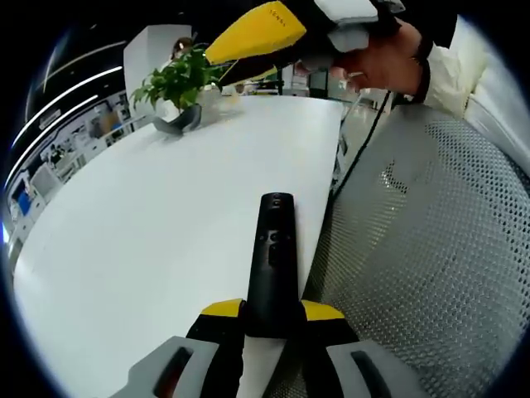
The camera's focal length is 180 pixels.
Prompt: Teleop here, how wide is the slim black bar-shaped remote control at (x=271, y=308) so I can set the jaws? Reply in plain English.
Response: I'd estimate 3.4cm.

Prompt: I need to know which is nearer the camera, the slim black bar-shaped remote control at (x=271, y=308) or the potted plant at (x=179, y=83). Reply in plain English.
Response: The slim black bar-shaped remote control is nearer the lens.

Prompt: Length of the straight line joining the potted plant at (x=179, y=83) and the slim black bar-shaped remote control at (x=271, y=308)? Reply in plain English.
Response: The distance is about 64.0cm.

